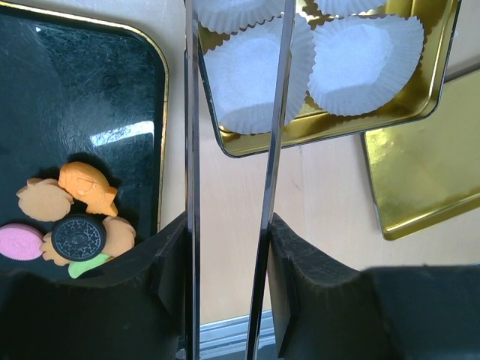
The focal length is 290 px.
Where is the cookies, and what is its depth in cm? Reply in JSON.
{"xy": [86, 187], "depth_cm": 25.0}
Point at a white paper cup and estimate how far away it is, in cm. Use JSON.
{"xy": [240, 75], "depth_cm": 23.1}
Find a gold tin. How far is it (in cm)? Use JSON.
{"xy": [337, 130], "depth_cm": 23.2}
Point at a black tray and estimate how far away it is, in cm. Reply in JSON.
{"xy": [89, 90], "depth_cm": 22.7}
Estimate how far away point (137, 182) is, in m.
0.277
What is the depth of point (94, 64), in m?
0.217
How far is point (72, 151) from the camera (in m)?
0.252
